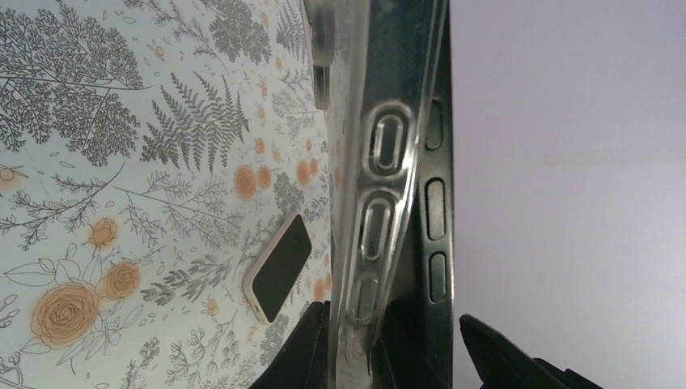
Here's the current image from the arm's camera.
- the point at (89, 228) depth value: 24.3 centimetres.
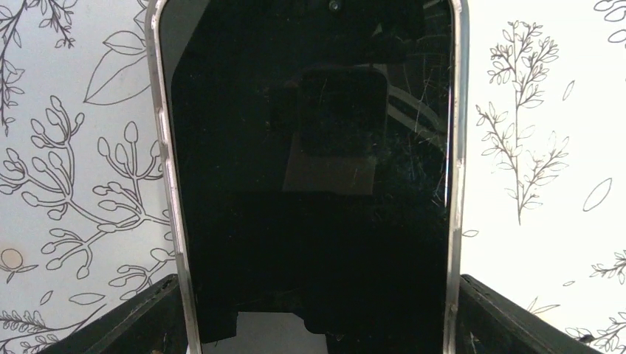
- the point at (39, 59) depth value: 8.9 centimetres.
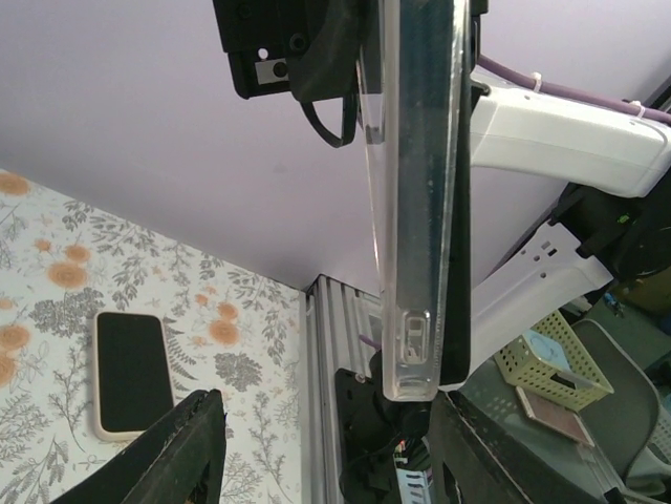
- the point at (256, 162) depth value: 68.3 centimetres.
